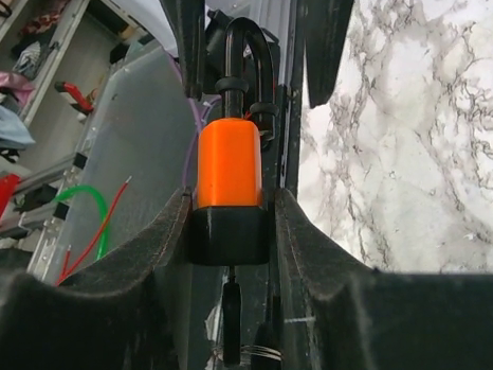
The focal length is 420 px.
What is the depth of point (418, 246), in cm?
36.6
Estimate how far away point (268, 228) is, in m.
0.117
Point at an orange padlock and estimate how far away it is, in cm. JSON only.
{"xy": [229, 165], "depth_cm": 11.7}
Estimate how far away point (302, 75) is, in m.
0.589
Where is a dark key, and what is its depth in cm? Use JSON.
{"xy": [231, 307], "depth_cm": 11.9}
